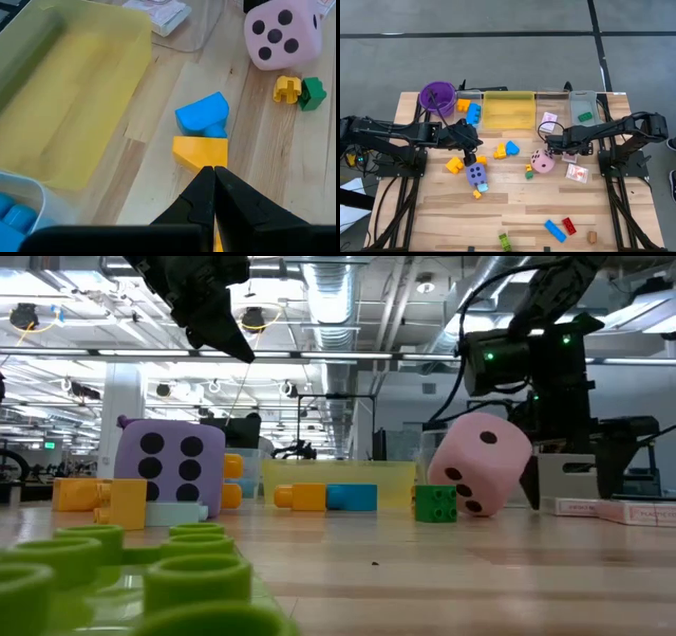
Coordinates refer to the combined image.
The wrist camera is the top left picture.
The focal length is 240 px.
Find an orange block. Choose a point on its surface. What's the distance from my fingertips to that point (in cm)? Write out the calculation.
Where the fingertips would meet: pixel (216, 177), depth ≈ 11.0 cm
Orange block: pixel (201, 151), depth ≈ 27.0 cm
Ahead = object depth - fingertip depth = 27.0 - 11.0 = 16.0 cm
Right of the fingertips ≈ -0.2 cm
Down from the fingertips ≈ -0.1 cm
Straight-line distance = √(ahead² + right² + down²) = √(16.0² + (-0.2)² + (-0.1)²) = 16.0 cm
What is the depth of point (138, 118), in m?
0.328
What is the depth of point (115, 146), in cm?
30.9
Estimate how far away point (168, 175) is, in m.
0.291
